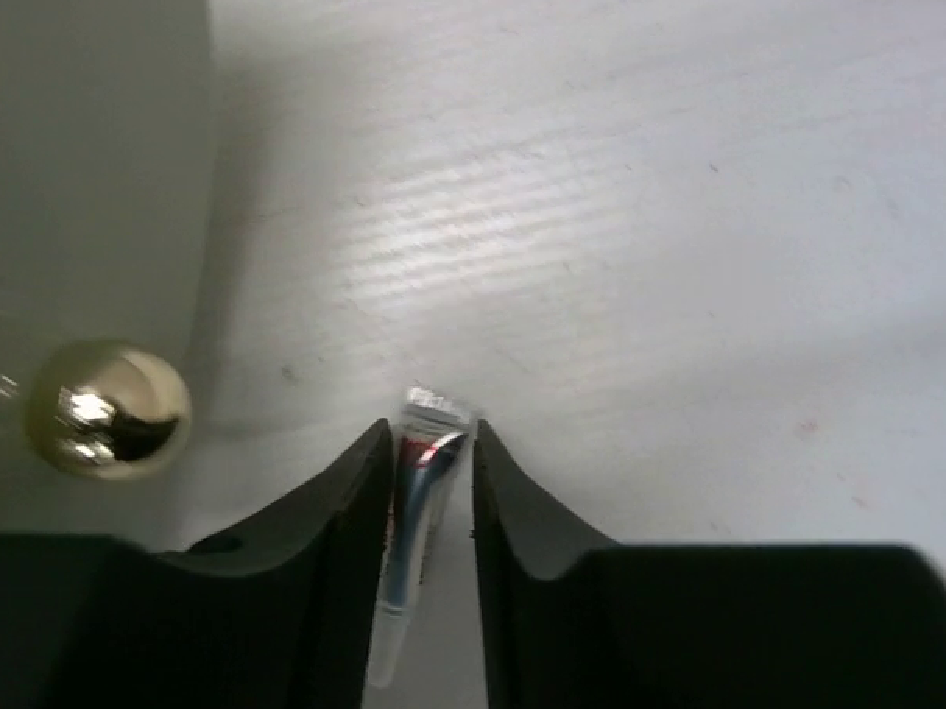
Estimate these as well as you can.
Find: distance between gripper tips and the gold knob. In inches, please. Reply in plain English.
Distance from the claw tips to the gold knob is estimated at 3.0in.
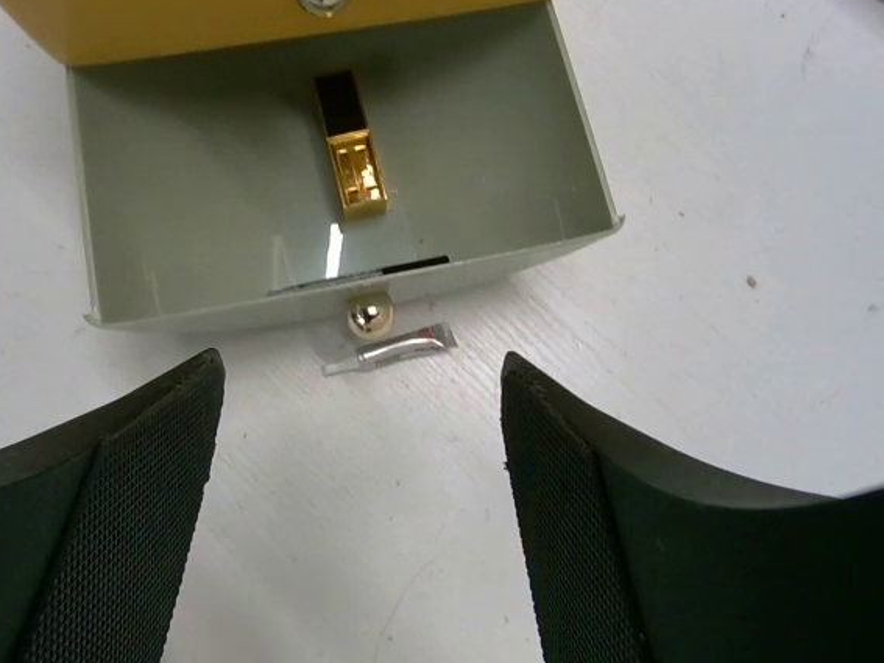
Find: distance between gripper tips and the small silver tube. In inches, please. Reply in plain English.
Distance from the claw tips to the small silver tube is estimated at 6.9in.
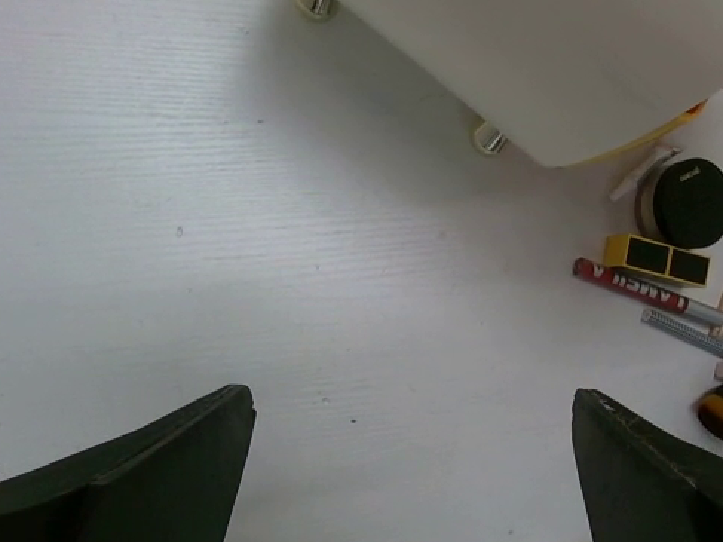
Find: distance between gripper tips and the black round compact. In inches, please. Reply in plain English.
Distance from the claw tips to the black round compact is estimated at 12.6in.
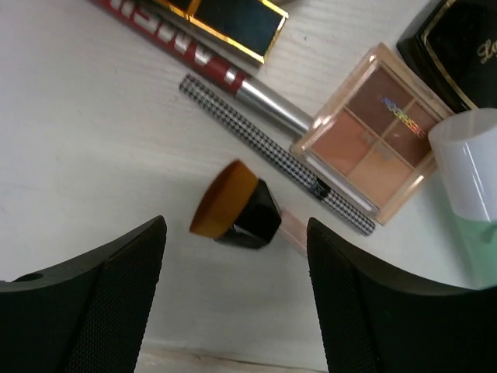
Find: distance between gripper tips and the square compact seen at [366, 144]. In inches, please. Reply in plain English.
Distance from the claw tips to the square compact seen at [366, 144] is estimated at 3.1in.
